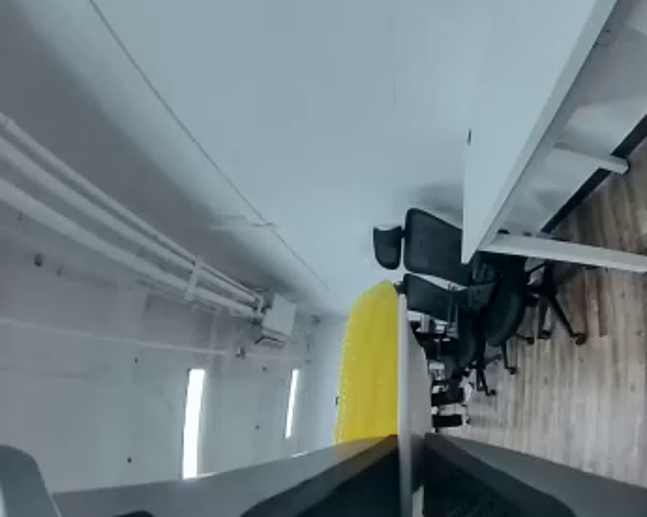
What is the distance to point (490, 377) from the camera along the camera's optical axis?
2.437 m

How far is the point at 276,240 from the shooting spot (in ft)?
9.304

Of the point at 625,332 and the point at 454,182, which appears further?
the point at 454,182

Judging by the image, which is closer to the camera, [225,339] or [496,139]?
[496,139]

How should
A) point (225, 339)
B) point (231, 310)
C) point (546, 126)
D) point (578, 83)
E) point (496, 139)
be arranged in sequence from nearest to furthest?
point (578, 83) < point (546, 126) < point (496, 139) < point (231, 310) < point (225, 339)

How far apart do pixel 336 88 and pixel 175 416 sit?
374.4 centimetres

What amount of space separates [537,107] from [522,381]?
2.148 m

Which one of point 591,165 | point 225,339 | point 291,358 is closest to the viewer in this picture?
point 591,165

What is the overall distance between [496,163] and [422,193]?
3.520ft

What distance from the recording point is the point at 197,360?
144.03 inches

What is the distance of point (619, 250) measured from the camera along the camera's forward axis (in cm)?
81.7

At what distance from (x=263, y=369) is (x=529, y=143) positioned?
5.561 meters

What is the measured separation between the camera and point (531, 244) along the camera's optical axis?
2.565ft

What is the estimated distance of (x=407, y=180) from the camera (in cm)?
154.9

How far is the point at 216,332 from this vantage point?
3.901 metres

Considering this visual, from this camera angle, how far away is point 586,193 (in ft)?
3.632

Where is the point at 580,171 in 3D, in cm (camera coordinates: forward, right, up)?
(100.4, 121.4, 49.2)

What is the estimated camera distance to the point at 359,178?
1.651 m

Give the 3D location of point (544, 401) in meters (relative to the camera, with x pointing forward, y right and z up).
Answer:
(1.279, 1.365, -0.920)

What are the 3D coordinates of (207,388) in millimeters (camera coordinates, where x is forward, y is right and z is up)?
(3842, -1721, -1754)

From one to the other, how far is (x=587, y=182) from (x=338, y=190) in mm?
1458

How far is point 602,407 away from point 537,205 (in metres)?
1.203

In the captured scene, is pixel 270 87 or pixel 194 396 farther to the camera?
pixel 194 396
